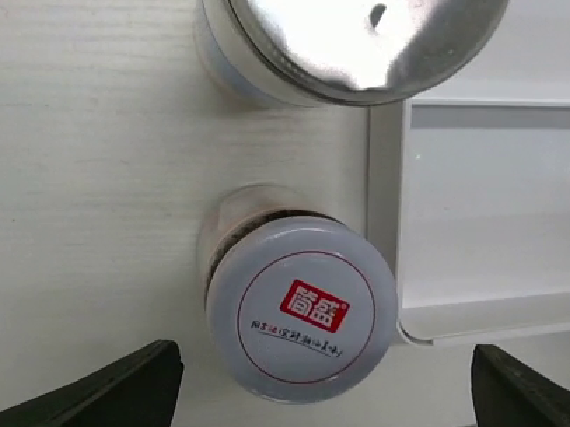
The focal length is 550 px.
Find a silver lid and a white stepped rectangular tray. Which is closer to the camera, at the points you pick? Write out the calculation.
Silver lid: at (367, 28), depth: about 9.9 cm
White stepped rectangular tray: at (516, 175), depth: about 27.9 cm
Compare the depths: 9.9 < 27.9
Closer: silver lid
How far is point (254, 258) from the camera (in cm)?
16.1
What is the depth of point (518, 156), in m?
0.275
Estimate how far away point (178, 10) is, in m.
0.219
